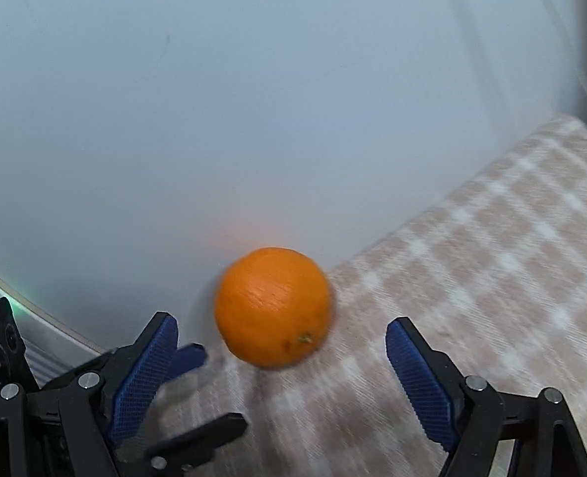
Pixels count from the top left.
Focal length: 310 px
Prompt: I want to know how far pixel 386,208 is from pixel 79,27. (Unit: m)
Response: 0.216

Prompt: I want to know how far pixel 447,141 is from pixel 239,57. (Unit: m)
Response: 0.146

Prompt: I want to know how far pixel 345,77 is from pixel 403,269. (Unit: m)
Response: 0.129

